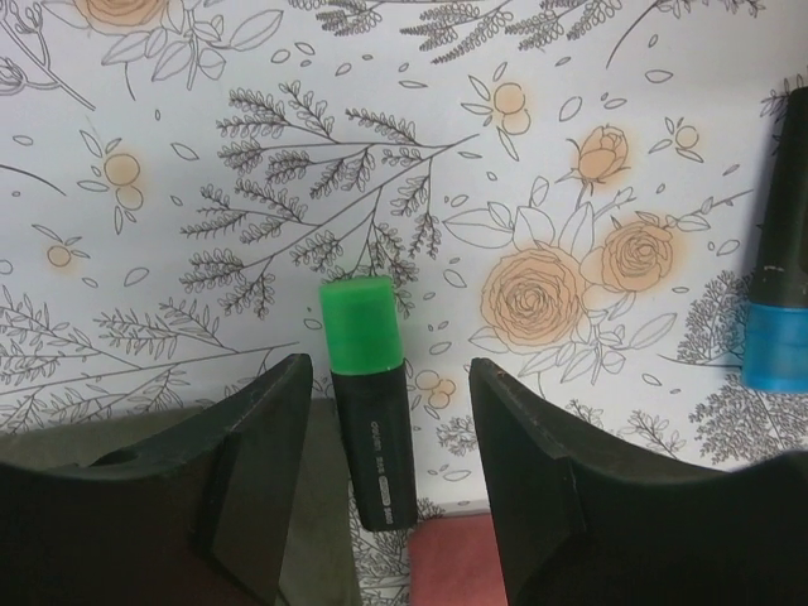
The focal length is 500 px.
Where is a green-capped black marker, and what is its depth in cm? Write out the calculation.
Location: (362, 337)
Endpoints: (338, 410), (407, 399)
Size in pixels = sqrt((407 - 338)**2 + (410 - 399)**2) = 70 px
Real size ~ 2.6 cm
Distance = focal length * real size / size in pixels = 500 * 2.6 / 70 = 18.6 cm
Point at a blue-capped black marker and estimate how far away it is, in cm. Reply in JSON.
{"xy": [775, 356], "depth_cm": 17.6}
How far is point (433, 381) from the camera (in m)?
0.20
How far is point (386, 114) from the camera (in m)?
0.17
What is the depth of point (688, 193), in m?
0.18
